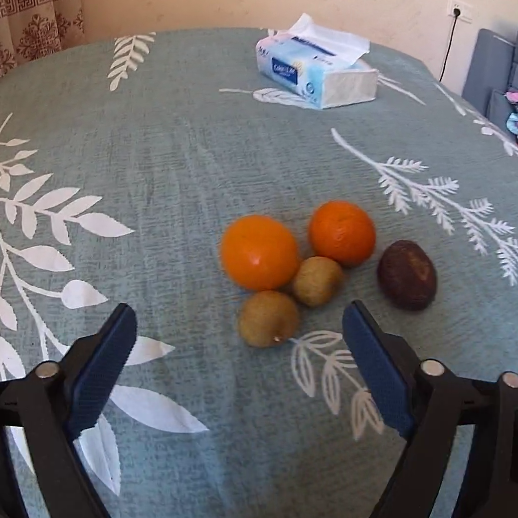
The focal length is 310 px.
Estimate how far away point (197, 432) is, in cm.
10.9
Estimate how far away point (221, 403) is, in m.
0.118
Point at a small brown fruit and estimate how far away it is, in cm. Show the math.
Location: (269, 313)
Edge pixels: (238, 318), (299, 318)
Size in pixels = 299 - 238 = 61 px
True size ~ 2.7 cm
Distance = focal length * true size / size in pixels = 310 * 2.7 / 61 = 13.7 cm
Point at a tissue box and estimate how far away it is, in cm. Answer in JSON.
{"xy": [291, 60], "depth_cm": 29.6}
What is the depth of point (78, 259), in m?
0.165
